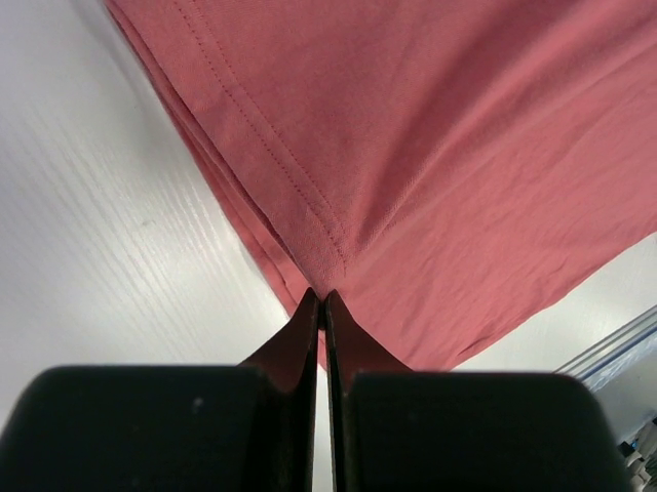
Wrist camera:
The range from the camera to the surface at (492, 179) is 10 in.
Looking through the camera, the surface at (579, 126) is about 11 in away.
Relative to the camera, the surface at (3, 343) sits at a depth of 7 in.
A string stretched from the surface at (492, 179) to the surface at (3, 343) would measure 11 in.
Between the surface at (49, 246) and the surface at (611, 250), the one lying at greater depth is the surface at (611, 250).
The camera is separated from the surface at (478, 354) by 15 in.
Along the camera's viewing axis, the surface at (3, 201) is 6 in out.
